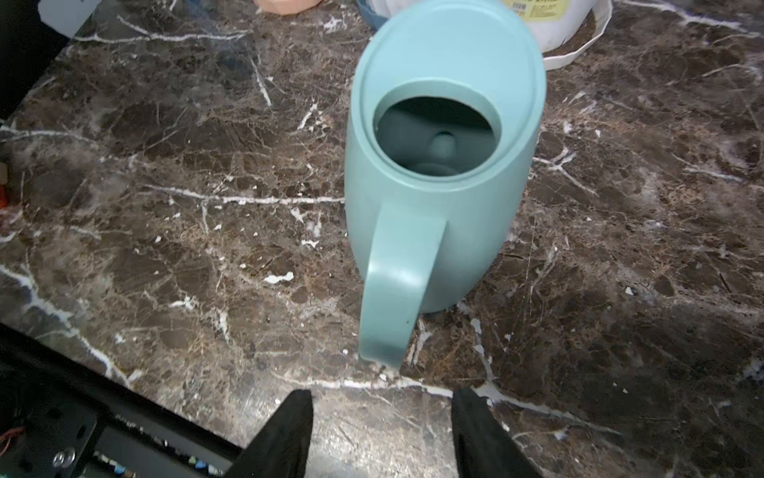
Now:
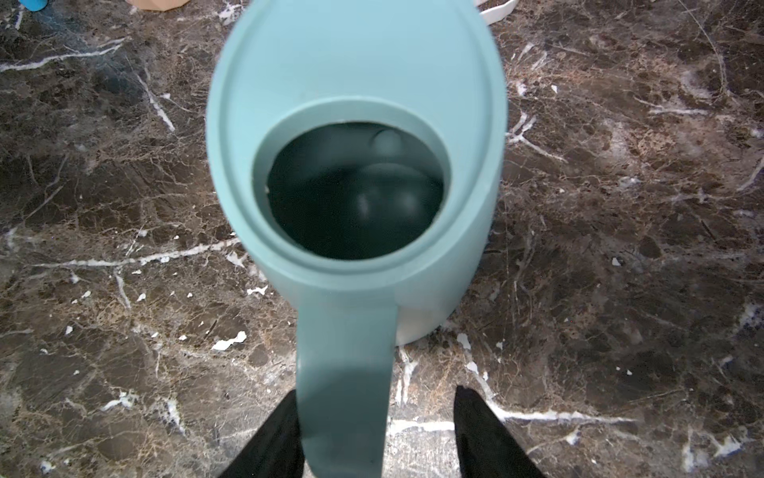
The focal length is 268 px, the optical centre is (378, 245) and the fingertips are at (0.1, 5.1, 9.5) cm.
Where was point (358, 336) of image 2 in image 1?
[417, 235]
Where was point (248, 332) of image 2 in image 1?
[295, 274]
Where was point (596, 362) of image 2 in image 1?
[595, 373]
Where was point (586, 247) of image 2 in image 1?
[603, 272]
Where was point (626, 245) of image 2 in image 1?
[641, 279]
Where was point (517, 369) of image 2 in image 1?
[519, 361]
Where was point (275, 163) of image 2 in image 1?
[383, 116]
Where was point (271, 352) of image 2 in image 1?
[310, 294]
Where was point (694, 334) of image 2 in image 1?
[696, 373]
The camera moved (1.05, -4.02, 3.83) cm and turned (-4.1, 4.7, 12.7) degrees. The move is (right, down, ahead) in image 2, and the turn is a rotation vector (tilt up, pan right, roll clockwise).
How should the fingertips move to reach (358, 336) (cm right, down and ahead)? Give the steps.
In image 1: (417, 235)
Lens distortion: small
Without the rotation = (417, 235) rotated by (4.1, -4.7, -12.7) degrees = (390, 210)
Disparity in y = 210 − 336 = -126 px
Pixels from centre = 210 − 245 = -35 px
Depth = (focal length × move down − pixels from centre × move ahead) ÷ disparity = (268 × (-4.02) − (-35) × 3.83) ÷ (-126) = (-1077.36 − (-134.05)) ÷ (-126) = -943.31 ÷ (-126) = 7.5 cm
Right of the camera ≈ -0.6 cm
Down from the camera ≈ 2.4 cm
Offset = (right, down, depth) − fingertips = (-0.6, 2.4, 7.5) − (0.1, 5.1, 9.5) = (-0.7, -2.7, -2.0) cm
Is that point where the fingertips would close? no
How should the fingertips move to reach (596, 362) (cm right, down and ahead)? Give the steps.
In image 1: (595, 373)
Lens distortion: small
Without the rotation = (595, 373) rotated by (4.1, -4.7, -12.7) degrees = (575, 300)
Disparity in y = 300 − 362 = -62 px
Pixels from centre = 300 − 245 = 55 px
Depth = (focal length × move down − pixels from centre × move ahead) ÷ disparity = (268 × (-4.02) − 55 × 3.83) ÷ (-62) = (-1077.36 − 210.65) ÷ (-62) = -1288.01 ÷ (-62) = 20.8 cm
Right of the camera ≈ 17.0 cm
Down from the camera ≈ 8.4 cm
Offset = (right, down, depth) − fingertips = (17.0, 8.4, 20.8) − (0.1, 5.1, 9.5) = (16.9, 3.3, 11.3) cm
Is that point where the fingertips would close? no
